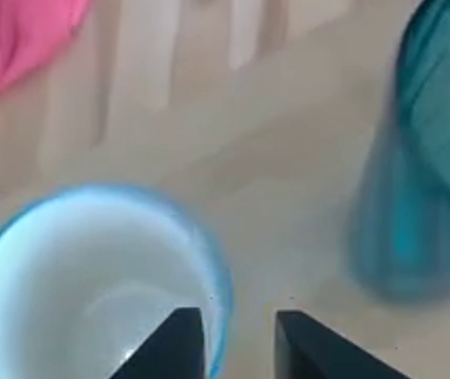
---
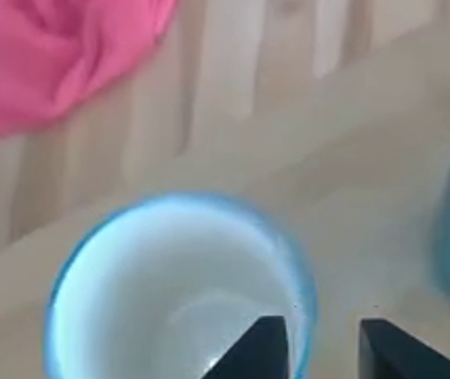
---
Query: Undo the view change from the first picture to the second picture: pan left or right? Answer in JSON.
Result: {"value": "right"}
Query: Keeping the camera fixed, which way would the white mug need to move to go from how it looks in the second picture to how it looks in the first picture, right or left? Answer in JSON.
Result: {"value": "left"}
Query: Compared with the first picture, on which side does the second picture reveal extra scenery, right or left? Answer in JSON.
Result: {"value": "left"}
